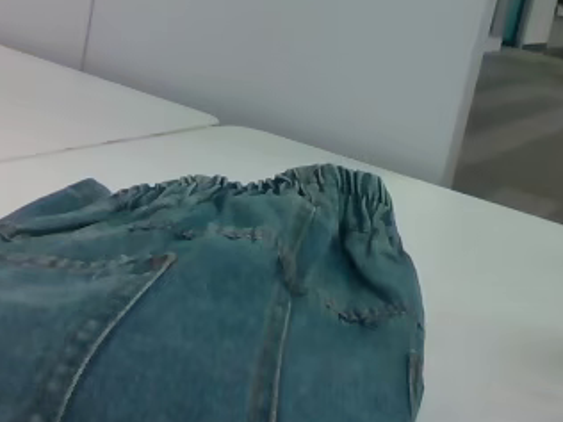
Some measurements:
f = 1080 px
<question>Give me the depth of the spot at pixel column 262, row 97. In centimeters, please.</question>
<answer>102.1 cm</answer>
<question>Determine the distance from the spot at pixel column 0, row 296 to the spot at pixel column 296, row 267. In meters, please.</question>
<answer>0.116 m</answer>
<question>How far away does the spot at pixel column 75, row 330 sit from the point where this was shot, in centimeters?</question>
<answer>37.5 cm</answer>
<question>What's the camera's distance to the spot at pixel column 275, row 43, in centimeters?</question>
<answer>100.4 cm</answer>
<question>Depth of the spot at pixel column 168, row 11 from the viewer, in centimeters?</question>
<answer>105.3 cm</answer>
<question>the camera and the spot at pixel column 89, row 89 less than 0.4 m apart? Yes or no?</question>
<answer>no</answer>
